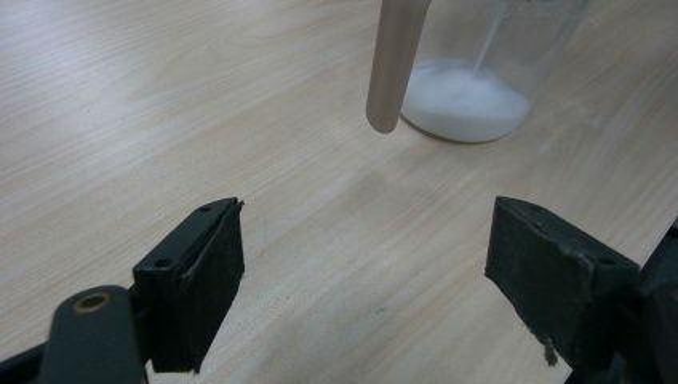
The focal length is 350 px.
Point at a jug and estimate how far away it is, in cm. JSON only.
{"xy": [488, 48], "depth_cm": 14.7}
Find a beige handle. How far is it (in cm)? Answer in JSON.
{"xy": [405, 16], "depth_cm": 12.1}
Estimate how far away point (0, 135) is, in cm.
18.3
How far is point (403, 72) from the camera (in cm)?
13.6
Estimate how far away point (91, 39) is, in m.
0.240
